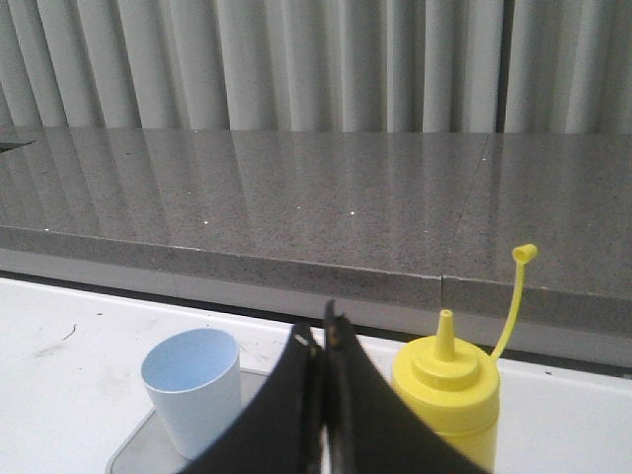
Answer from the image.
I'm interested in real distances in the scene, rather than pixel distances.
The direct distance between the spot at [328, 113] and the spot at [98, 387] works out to 86.5 centimeters.
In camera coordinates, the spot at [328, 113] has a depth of 121.8 centimeters.
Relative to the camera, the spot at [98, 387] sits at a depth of 53.8 centimeters.
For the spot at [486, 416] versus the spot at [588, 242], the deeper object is the spot at [588, 242].
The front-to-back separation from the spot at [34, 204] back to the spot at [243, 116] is 42.7 centimeters.
